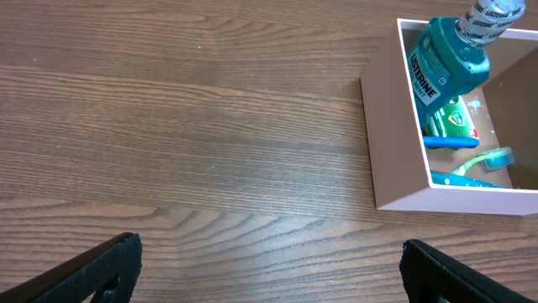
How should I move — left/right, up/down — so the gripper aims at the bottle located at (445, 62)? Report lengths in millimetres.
Right: 159 millimeters; up: 38 millimeters
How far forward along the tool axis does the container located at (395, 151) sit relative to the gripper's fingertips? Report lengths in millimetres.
~178 millimeters
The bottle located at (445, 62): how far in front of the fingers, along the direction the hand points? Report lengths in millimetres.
~184 millimeters
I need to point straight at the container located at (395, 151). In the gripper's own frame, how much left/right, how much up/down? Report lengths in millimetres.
Right: 128 millimeters; down: 49 millimeters
